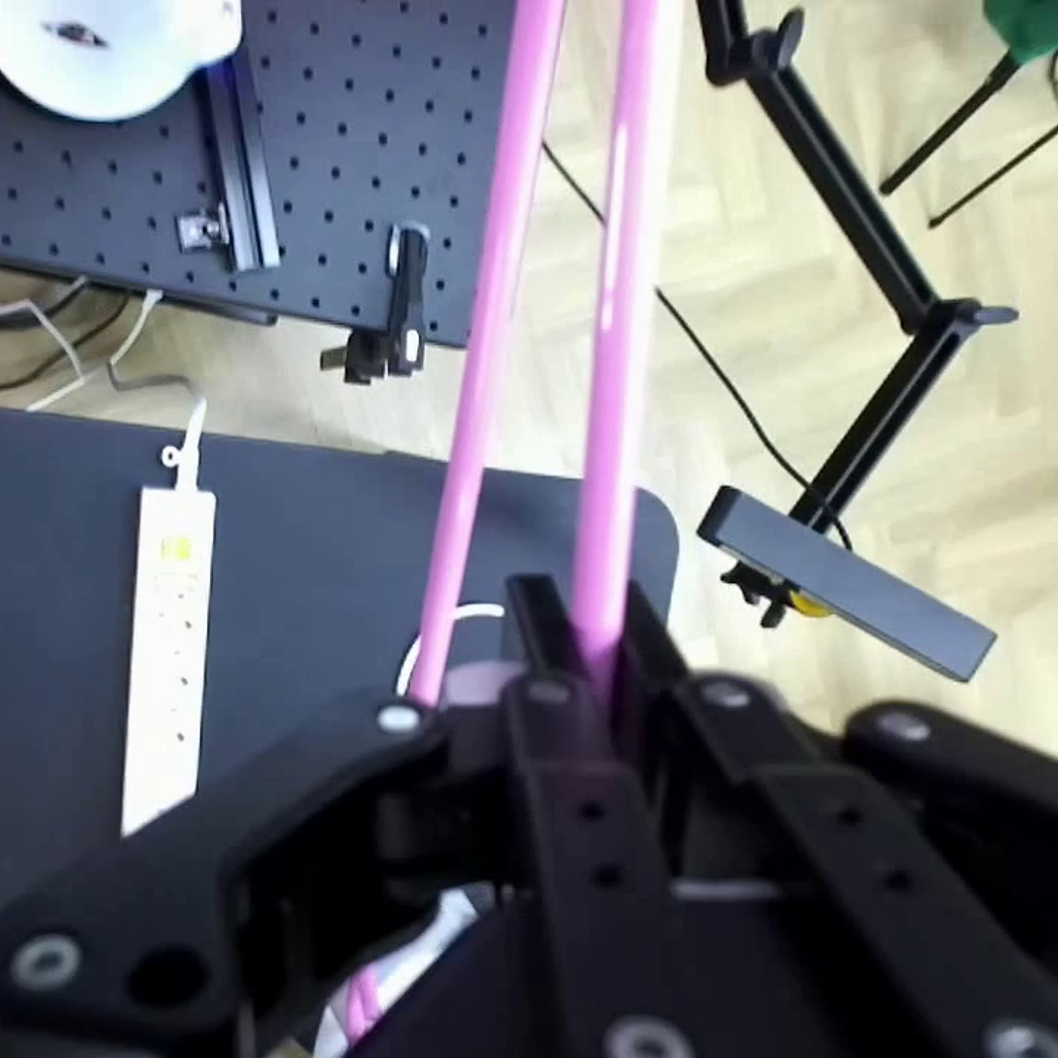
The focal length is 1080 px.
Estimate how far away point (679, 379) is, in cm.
173.6
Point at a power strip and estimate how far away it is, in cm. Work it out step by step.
Position in the image: (178, 509)
Endpoints: (130, 659), (205, 664)
Apparent span = √((205 - 130)² + (664 - 659)²) = 75 px
Physical span ≈ 5.4 cm
Distance from the camera = focal length × physical span / apparent span = 1080 × 5.4 / 75 = 77.8 cm
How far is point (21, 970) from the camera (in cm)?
8.3
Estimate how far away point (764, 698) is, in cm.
12.9
